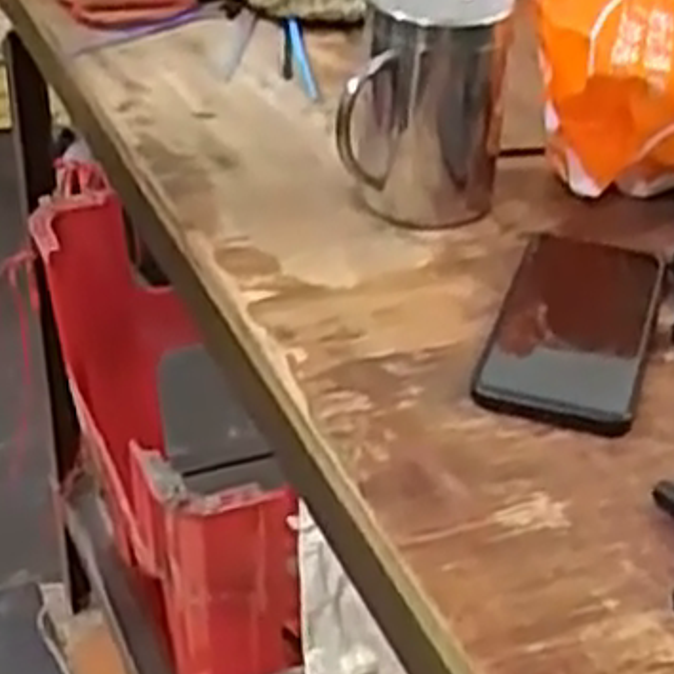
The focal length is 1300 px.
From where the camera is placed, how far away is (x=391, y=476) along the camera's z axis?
542mm

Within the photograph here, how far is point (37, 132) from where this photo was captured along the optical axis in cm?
116.8

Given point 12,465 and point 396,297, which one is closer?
point 396,297

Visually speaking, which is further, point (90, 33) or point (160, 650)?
point (160, 650)

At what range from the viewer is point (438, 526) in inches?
20.44

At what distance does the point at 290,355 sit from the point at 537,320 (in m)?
0.212

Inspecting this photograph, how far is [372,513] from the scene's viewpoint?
20.65 inches

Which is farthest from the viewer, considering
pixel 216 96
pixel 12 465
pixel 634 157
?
pixel 12 465

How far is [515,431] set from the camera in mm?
574

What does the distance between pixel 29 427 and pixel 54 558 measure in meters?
0.175

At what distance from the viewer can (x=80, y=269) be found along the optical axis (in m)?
1.189

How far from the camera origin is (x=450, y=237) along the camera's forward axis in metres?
0.706

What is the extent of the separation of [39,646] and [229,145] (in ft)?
2.637

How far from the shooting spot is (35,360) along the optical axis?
1.582 meters

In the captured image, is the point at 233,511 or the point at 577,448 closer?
the point at 577,448

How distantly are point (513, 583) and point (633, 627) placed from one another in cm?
4.8

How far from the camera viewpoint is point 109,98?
833mm

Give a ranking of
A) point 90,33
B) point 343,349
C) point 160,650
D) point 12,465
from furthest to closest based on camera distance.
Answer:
point 12,465, point 160,650, point 90,33, point 343,349

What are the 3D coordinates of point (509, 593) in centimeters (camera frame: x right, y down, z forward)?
(6.6, 9.8, 48.9)

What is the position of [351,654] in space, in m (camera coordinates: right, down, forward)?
(0.009, 0.204, 0.829)

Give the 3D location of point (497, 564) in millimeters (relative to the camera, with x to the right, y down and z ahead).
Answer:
(63, 89, 502)

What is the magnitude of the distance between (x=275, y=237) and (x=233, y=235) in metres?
0.024

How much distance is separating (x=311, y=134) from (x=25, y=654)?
0.805 meters
